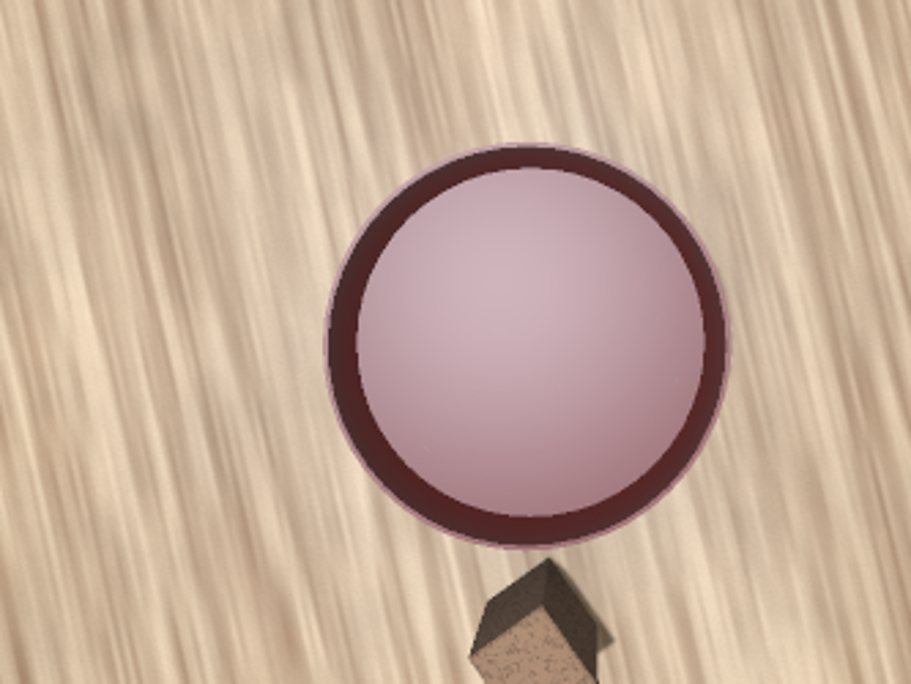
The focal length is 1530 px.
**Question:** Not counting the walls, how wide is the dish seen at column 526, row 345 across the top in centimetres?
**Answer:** 11.3

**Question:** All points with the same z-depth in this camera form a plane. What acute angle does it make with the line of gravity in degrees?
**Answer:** 85

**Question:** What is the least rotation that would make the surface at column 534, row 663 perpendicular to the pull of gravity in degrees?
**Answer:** 0

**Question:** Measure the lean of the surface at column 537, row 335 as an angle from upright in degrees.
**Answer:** 90

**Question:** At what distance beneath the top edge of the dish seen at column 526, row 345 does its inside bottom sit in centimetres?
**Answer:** 2.8

